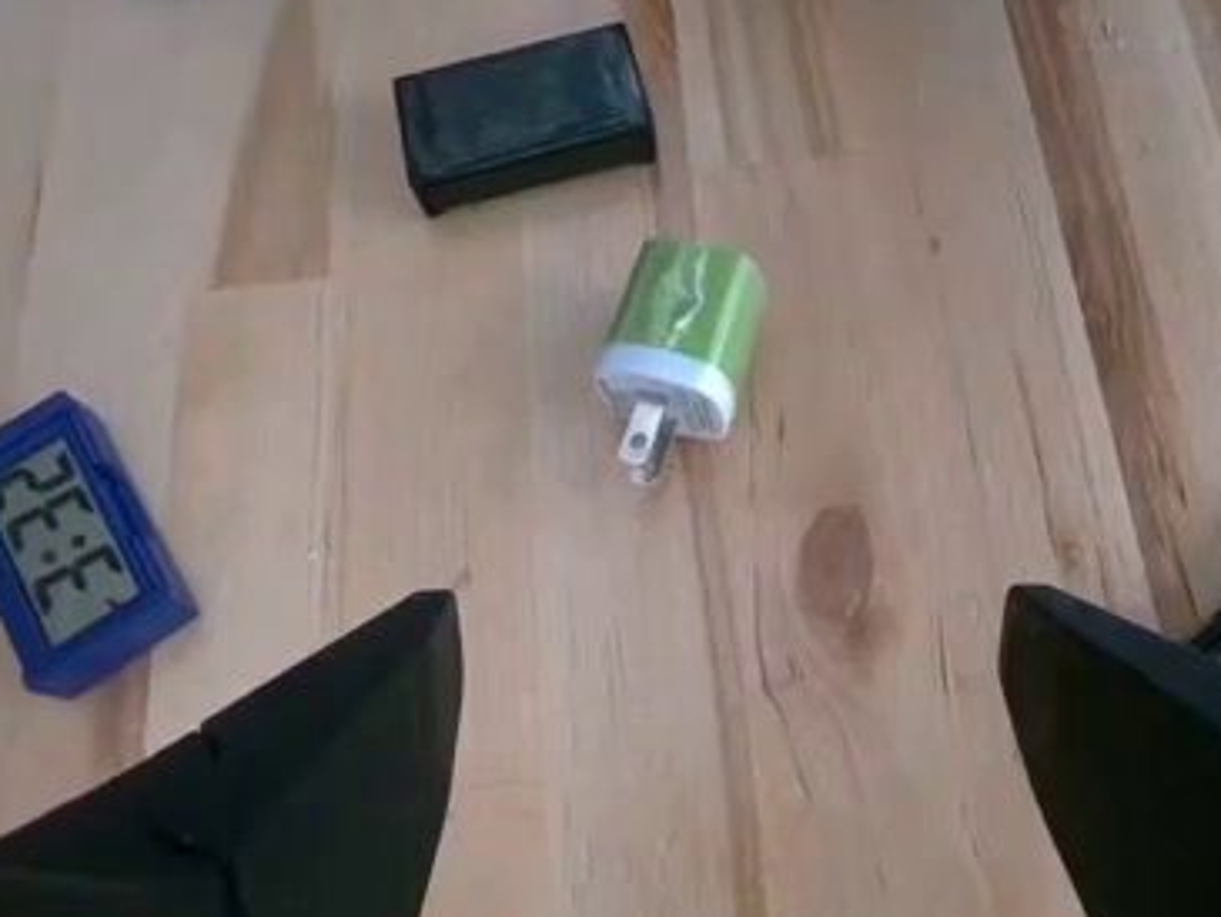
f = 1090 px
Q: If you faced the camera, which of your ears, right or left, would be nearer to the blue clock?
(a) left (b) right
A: (b)
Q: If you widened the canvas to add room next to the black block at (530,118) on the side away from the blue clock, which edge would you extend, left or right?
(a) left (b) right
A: (b)
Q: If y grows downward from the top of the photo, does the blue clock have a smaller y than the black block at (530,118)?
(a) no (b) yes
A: (a)
